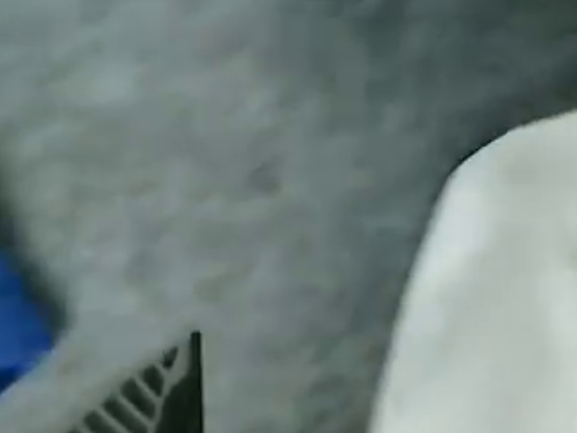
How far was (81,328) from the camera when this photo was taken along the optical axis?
0.217 metres

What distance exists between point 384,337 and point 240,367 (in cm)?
4.1

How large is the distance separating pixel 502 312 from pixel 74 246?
11.8 cm

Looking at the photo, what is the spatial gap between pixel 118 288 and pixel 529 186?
0.372 feet

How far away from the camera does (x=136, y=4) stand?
0.199 meters

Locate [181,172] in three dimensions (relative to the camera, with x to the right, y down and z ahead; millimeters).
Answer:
(-28, -11, 210)

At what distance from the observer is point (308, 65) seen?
0.206m

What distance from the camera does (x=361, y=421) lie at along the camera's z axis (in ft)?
0.753

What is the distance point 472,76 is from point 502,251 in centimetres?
4.8

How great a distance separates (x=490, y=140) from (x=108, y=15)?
103 mm

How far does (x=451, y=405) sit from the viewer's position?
231 mm

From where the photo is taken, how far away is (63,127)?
204mm

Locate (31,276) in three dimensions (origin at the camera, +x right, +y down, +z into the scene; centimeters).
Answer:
(-6.8, 1.6, 21.2)

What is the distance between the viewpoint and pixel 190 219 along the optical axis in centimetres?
21.2

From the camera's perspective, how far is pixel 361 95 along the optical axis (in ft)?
0.685

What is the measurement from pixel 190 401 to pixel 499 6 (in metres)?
0.137

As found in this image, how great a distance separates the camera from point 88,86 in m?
0.203

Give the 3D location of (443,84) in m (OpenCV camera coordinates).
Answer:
(0.040, -0.034, 0.210)
